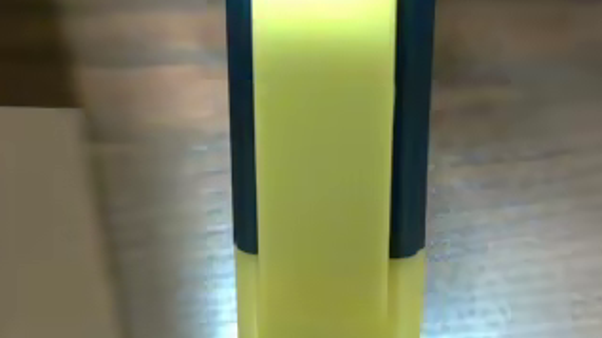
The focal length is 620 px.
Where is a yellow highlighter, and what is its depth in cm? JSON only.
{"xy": [331, 21], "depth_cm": 6.7}
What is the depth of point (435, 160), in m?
0.154
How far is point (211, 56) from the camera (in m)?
0.157
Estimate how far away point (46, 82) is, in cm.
16.4
